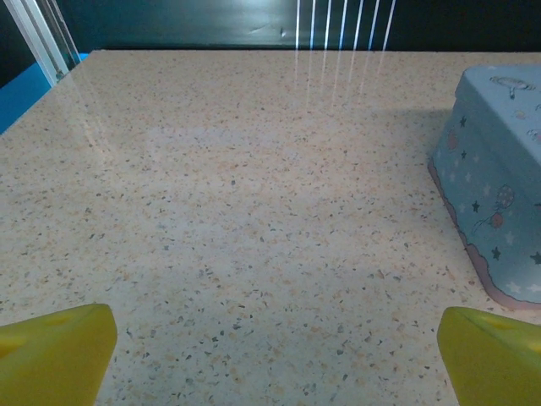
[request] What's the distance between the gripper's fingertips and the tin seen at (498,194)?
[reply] The gap is 14.4 centimeters.
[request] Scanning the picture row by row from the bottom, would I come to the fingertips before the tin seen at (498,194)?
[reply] Yes.
